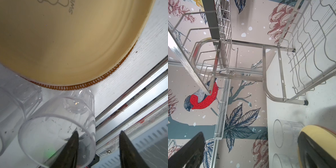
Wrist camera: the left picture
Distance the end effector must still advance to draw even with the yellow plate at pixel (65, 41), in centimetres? I'd say 7.2 centimetres.
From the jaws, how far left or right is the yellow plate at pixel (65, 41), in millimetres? Estimate: 40 millimetres to the left.
